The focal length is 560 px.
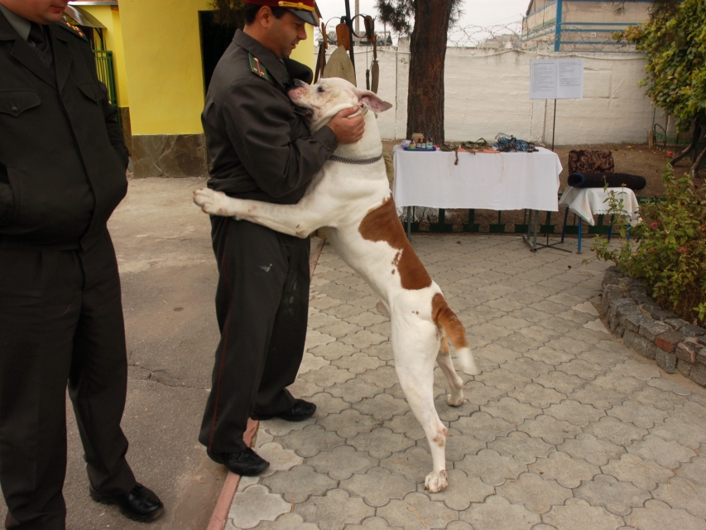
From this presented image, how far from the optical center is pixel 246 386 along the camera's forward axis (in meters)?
2.58

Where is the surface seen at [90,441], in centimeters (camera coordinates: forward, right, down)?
(238, -111, 75)

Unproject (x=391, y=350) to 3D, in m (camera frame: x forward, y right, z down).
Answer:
(4.15, 0.28, 0.64)

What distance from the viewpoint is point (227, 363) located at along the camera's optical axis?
2579 mm

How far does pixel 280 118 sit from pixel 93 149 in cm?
73

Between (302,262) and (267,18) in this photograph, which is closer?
(267,18)

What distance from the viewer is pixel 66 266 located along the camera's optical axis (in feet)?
6.78

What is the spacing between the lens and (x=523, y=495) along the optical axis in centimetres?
267

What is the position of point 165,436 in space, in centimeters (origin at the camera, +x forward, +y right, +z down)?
(317, -106, 97)

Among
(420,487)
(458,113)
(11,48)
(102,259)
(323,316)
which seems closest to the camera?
(11,48)

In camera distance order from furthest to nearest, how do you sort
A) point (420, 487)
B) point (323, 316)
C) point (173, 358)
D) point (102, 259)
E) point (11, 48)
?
point (323, 316) > point (173, 358) > point (420, 487) > point (102, 259) > point (11, 48)

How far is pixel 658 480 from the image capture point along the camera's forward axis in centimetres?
278

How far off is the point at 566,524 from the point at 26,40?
2884 mm

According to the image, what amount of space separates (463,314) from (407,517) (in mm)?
2506

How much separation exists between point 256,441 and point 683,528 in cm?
209

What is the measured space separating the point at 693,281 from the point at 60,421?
397 cm

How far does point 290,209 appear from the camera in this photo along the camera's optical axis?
8.23ft

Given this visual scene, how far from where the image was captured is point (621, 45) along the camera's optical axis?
15375 mm

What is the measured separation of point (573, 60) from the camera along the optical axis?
739 centimetres

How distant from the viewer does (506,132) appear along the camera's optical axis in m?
15.1

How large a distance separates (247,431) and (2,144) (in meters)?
1.95

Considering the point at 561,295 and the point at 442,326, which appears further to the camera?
the point at 561,295

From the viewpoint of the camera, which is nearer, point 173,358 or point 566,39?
point 173,358
